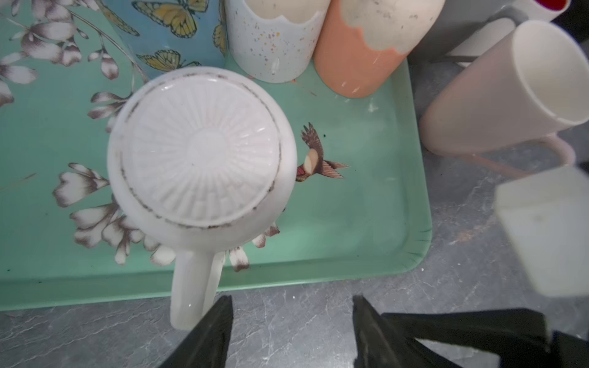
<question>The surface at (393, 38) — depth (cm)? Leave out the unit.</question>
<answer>15.9</answer>
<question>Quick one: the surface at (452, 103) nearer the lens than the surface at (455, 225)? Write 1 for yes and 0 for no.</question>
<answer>1</answer>
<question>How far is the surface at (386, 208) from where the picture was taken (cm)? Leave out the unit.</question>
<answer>21.4</answer>
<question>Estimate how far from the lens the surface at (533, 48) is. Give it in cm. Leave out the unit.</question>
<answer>17.1</answer>
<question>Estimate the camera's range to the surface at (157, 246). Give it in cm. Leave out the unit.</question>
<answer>16.6</answer>
